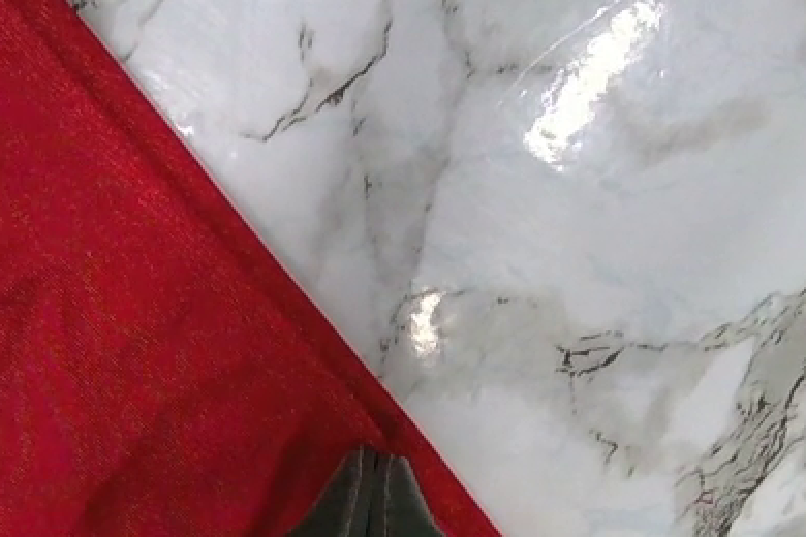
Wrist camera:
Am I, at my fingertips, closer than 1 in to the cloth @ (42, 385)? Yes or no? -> no
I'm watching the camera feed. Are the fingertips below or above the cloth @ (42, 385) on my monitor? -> below
